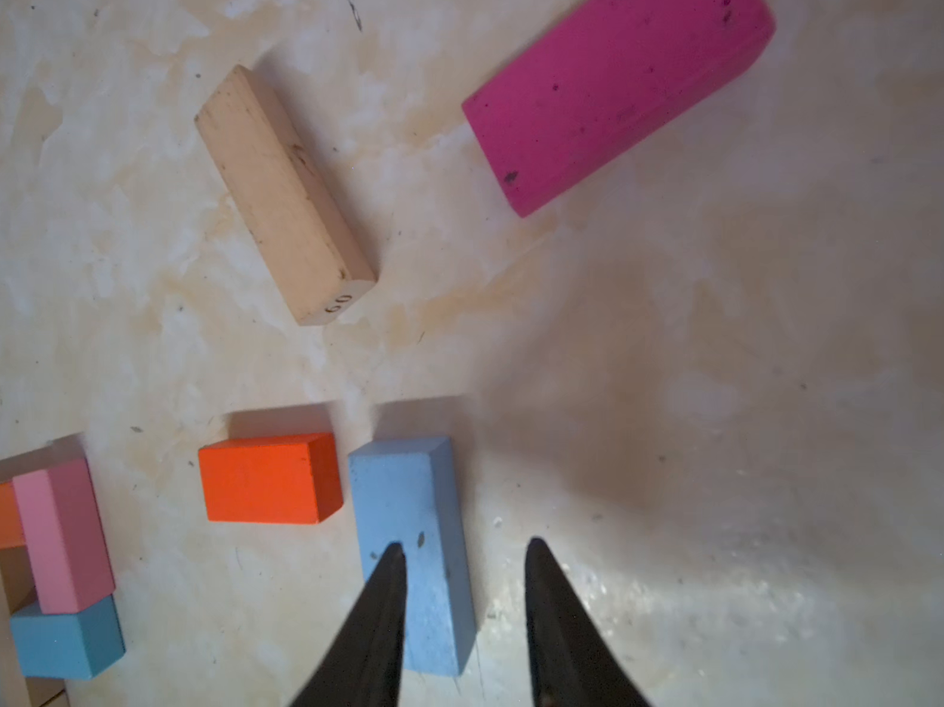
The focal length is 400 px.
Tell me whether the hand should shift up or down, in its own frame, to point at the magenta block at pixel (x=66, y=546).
It's down in the gripper's frame.

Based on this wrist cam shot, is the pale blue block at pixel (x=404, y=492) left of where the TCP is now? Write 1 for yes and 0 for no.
1

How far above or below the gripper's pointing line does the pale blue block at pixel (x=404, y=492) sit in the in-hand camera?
Jog 0.3 centimetres up.

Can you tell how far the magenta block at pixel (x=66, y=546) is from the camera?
I'd say 17.4 centimetres.

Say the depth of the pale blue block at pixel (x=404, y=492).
It's 11.2 centimetres away.

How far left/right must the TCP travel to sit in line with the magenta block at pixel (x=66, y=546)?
Around 17.0 centimetres to the left.

